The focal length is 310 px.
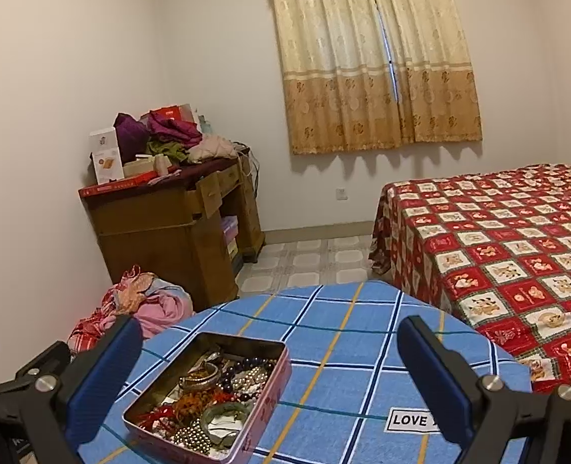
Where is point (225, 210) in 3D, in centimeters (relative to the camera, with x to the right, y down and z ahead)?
(-40.0, -14.0, 202.0)

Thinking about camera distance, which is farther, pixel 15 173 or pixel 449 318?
pixel 15 173

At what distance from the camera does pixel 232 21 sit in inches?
77.00

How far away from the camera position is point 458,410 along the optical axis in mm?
65

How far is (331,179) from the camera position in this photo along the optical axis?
231.9cm

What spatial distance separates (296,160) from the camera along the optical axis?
2301mm

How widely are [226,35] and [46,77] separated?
1.46 metres

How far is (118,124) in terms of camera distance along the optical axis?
4.310ft

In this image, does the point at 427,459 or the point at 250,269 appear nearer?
the point at 427,459

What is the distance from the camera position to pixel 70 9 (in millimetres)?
1018

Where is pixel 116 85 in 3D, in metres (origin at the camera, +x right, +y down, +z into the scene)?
(-1.021, -0.904, 1.526)

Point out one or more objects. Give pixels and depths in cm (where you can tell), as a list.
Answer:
- pink metal tin [232, 463]: 23.6 cm
- red patterned cover [553, 249]

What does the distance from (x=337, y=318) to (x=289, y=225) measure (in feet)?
6.62

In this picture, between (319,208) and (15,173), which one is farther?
(319,208)

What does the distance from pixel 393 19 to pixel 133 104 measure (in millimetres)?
1930

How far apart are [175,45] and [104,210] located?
5.222ft

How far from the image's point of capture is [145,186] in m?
1.22

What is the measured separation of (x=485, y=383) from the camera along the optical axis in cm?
6.6
